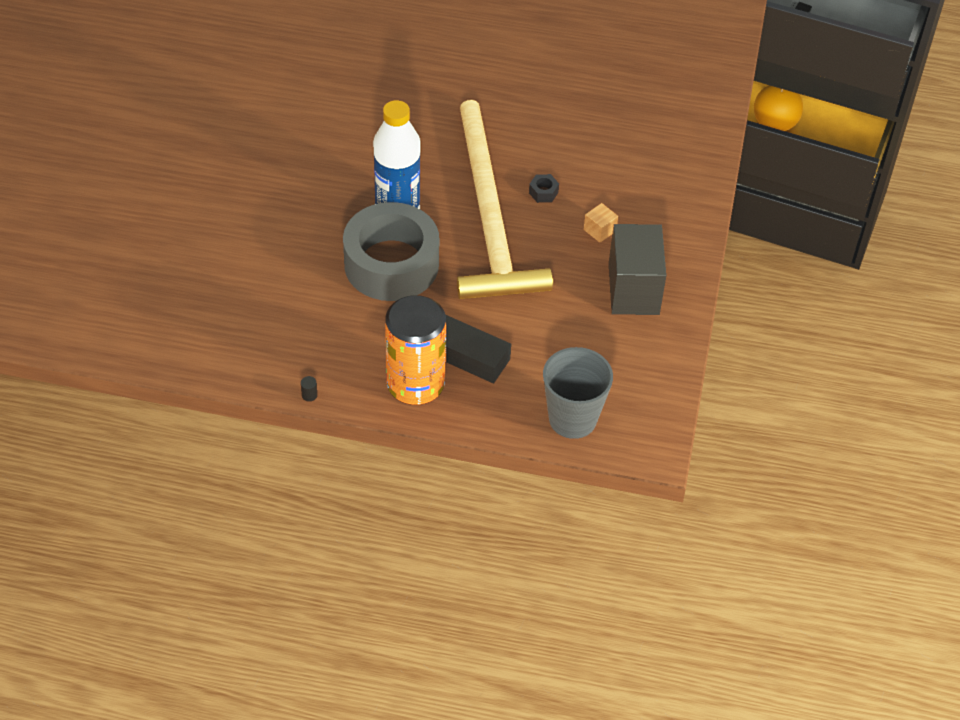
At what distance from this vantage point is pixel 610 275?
215.7 cm

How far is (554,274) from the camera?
7.130 ft

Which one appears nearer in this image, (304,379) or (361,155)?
(304,379)

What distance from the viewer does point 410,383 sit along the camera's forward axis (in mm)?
2014

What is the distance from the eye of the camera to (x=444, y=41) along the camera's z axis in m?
2.413

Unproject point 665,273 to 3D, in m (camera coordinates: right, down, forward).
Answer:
(0.213, -0.099, 2.083)

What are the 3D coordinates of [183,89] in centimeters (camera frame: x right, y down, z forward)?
(-38.2, -34.9, 234.5)

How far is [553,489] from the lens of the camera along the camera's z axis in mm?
3002

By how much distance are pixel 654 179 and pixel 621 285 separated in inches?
9.13

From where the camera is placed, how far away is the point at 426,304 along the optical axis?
6.504 feet

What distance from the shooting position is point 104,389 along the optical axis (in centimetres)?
207.6

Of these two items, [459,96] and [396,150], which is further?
[459,96]

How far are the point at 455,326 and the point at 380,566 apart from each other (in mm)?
909

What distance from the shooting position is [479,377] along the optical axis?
2.077 metres

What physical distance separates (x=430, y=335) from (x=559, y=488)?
108.9 centimetres

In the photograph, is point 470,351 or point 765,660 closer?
point 470,351

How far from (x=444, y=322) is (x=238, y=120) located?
50.9cm
